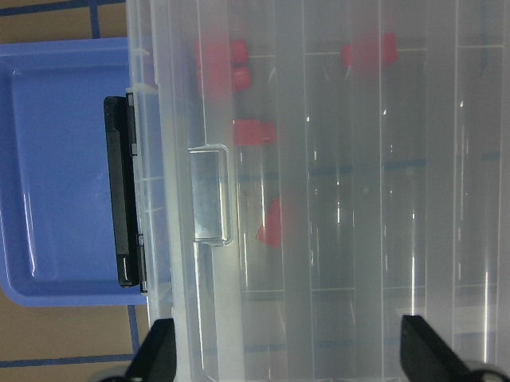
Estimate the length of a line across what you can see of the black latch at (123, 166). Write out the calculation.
Real span ≈ 17.0 cm
Opposite edges: (118, 96), (132, 286)
Span in the image = √((132 - 118)² + (286 - 96)²) = 191 px
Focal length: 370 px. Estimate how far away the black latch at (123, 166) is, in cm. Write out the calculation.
Depth = focal length × real span / span in the image = 370 × 17.0 / 191 = 32.9 cm
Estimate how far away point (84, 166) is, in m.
0.477
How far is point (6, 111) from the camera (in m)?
0.463
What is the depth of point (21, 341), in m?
0.511
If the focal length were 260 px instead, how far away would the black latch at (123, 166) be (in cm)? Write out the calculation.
Depth = focal length × real span / span in the image = 260 × 17.0 / 191 = 23.1 cm
